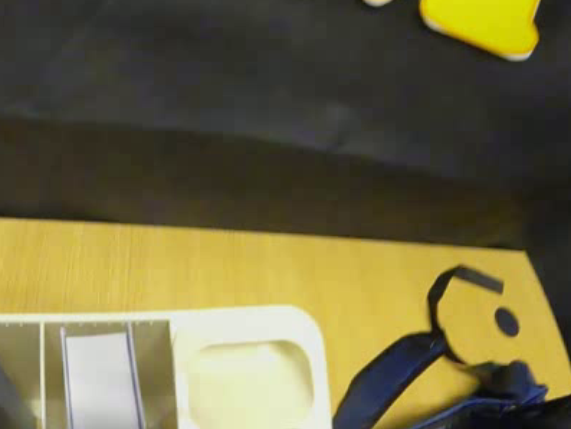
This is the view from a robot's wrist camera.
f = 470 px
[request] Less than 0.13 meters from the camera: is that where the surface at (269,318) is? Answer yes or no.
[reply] no
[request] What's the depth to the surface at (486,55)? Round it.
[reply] 0.41 meters
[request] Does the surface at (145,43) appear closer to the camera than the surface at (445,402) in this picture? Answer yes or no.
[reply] yes
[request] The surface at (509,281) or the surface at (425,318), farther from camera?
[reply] the surface at (509,281)
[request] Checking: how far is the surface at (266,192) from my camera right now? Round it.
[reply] 0.53 meters
